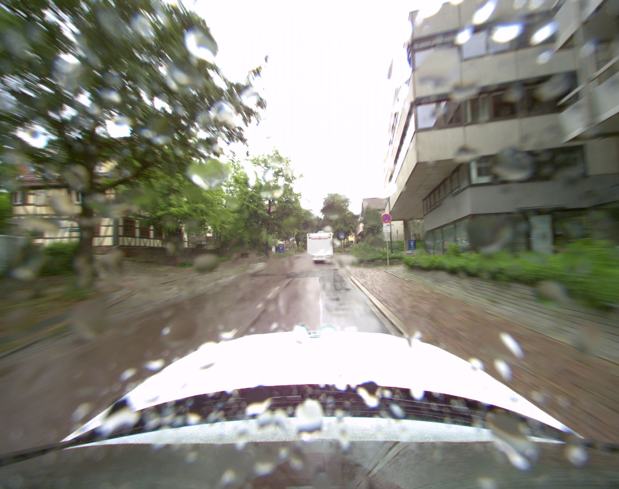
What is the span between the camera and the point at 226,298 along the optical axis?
6.94m

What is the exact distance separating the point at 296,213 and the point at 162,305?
21509 mm

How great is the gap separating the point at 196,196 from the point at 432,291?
18.6 meters

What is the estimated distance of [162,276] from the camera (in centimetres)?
1248

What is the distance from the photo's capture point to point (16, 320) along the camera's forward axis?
4.35 m

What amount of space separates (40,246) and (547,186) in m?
23.4

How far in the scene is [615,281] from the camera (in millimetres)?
3300

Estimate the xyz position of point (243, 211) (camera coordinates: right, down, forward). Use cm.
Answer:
(-674, -299, 2222)

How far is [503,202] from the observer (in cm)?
1180

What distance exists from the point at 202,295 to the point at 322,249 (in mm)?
12801

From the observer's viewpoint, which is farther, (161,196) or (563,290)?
(161,196)

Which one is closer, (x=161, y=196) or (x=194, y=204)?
(x=161, y=196)

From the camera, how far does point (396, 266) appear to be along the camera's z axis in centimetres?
1353

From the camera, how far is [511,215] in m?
12.7

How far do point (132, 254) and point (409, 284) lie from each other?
20442 mm

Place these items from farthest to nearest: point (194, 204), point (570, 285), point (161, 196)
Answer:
1. point (194, 204)
2. point (161, 196)
3. point (570, 285)

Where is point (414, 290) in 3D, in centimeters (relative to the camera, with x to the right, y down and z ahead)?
(305, 142, 701)

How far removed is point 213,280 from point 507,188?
1543cm

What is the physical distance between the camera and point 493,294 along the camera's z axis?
526cm

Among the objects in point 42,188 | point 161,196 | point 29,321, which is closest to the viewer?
point 29,321

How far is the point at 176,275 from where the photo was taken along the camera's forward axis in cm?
1287

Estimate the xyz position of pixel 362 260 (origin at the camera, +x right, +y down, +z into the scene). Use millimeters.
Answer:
(3290, 1139, 15582)

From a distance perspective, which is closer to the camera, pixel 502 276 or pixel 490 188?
pixel 502 276
